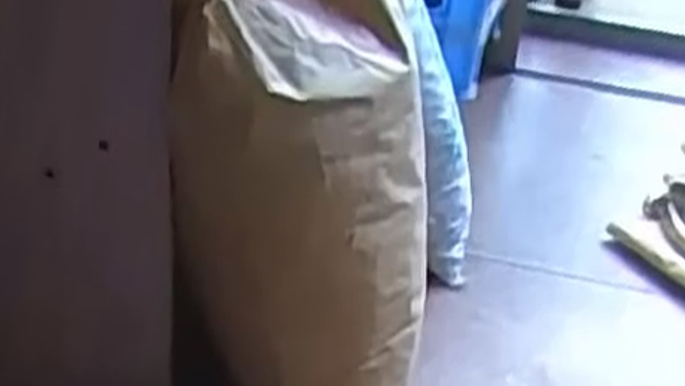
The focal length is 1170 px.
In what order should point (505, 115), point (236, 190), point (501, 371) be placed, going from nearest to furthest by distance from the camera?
point (236, 190), point (501, 371), point (505, 115)

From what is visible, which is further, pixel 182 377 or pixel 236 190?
pixel 182 377

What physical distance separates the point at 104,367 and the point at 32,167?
27.0 cm

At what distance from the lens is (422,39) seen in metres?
1.61

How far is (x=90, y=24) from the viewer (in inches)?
42.45

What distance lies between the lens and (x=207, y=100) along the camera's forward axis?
3.572ft

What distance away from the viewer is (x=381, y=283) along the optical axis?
132.0 centimetres

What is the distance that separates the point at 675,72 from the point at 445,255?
0.80 meters

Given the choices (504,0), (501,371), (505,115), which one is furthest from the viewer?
(504,0)

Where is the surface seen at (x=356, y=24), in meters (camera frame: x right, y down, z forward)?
(0.014, -0.170, 1.180)

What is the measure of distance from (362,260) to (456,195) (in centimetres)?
45.3

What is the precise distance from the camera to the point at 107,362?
1377 mm

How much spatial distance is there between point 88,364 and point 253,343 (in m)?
0.21

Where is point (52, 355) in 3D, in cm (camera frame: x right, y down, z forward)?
(-34.1, 19.1, 137.9)

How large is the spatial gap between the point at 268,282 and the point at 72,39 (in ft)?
1.12

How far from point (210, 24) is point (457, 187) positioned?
0.72 m

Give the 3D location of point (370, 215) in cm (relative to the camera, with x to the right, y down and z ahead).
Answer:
(3.0, 2.4, 127.1)

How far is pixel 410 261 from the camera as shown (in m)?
1.38

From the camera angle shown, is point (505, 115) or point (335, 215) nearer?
point (335, 215)

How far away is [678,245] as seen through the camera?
1.79m

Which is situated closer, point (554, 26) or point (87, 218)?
point (87, 218)

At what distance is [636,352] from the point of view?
1.66 metres

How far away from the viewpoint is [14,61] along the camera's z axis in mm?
1183
